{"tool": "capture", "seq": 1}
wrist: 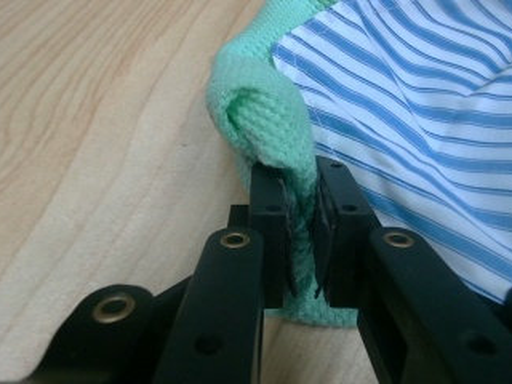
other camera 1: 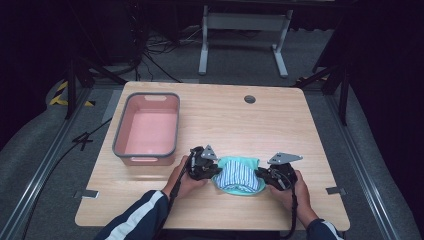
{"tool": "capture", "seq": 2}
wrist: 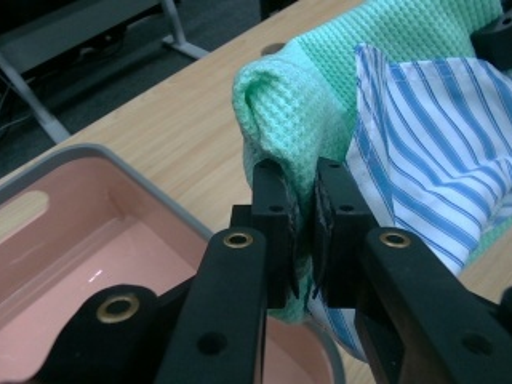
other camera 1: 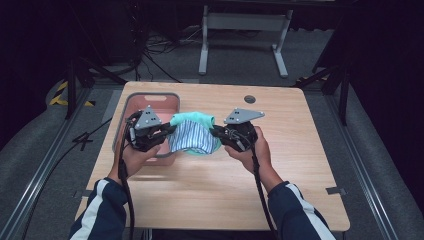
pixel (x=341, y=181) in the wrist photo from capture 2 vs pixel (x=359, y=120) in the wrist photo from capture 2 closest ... pixel (x=341, y=181) in the wrist photo from capture 2
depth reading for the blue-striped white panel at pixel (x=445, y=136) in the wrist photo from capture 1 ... 119 mm
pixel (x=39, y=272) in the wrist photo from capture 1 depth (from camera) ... 105 mm
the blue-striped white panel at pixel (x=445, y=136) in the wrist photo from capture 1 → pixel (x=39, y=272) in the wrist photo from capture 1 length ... 138 mm
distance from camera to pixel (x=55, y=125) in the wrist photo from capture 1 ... 126 mm
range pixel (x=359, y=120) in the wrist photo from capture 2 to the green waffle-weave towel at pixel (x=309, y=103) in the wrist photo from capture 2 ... 25 mm
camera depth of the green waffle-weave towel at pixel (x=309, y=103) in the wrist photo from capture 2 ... 103 mm
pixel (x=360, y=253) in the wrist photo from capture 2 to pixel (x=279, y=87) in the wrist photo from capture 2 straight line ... 52 mm
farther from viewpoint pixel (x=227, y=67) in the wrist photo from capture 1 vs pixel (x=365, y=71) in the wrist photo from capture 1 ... pixel (x=365, y=71) in the wrist photo from capture 1
